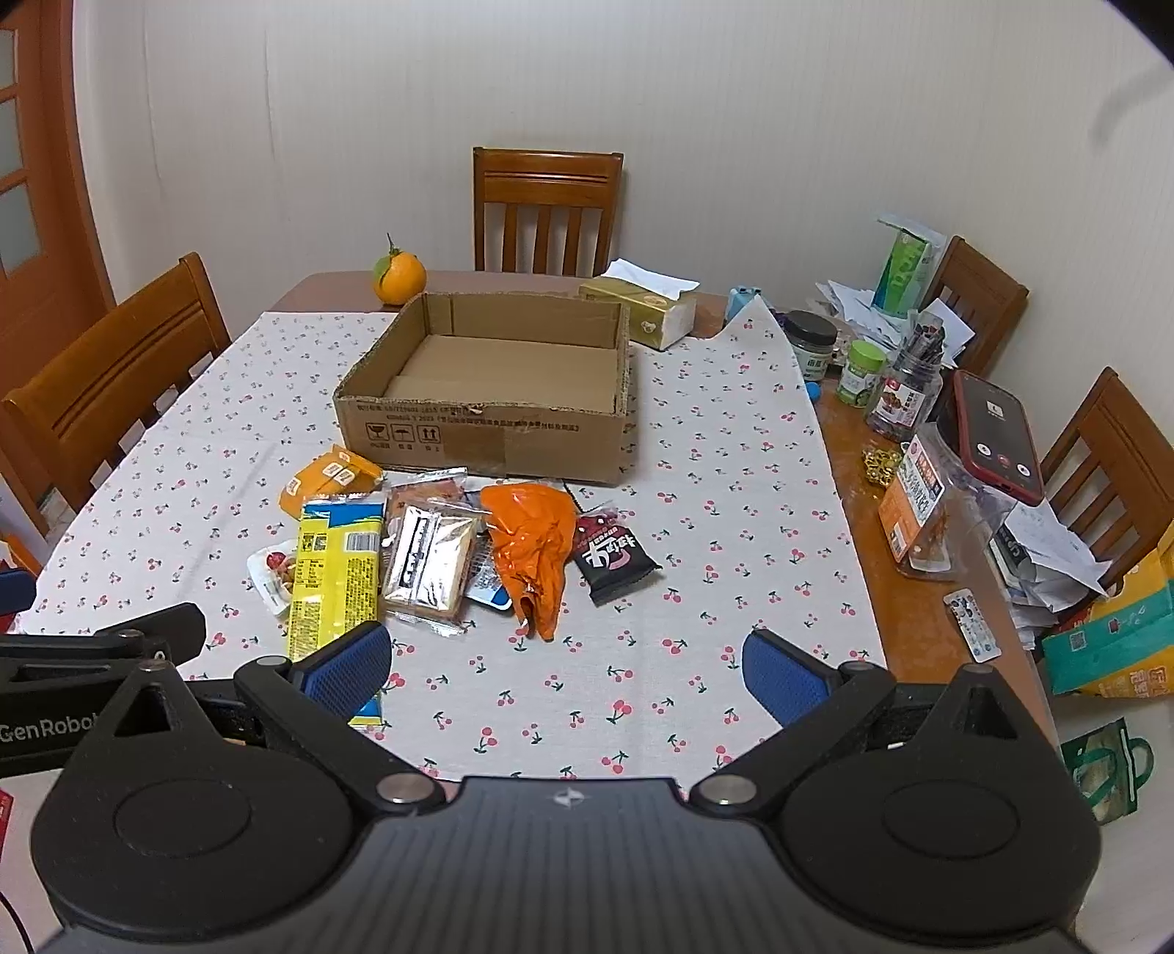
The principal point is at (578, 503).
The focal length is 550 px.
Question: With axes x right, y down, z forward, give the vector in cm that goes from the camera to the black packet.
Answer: (3.2, 4.1, 40.9)

